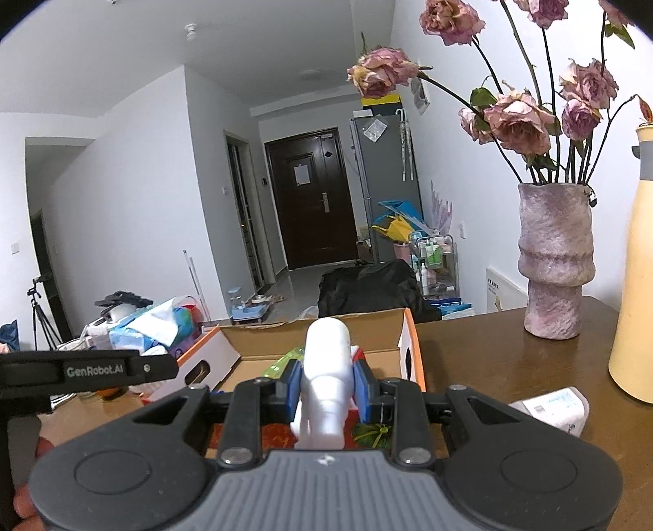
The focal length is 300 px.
Tell me the distance from the viewpoint to point (294, 42). -> Estimated at 7.4 ft.
Tell me the distance from the viewpoint to point (572, 262). -> Estimated at 1.1 ft.
Tell me the distance from the viewpoint to point (440, 177). -> Estimated at 6.3 ft.
Tell me the distance from the viewpoint to point (314, 277). -> Estimated at 13.7 ft.
Tell me the distance from the viewpoint to point (411, 421). -> Estimated at 0.2 ft.
Tell me the distance from the viewpoint to point (407, 144). -> Estimated at 8.6 ft.
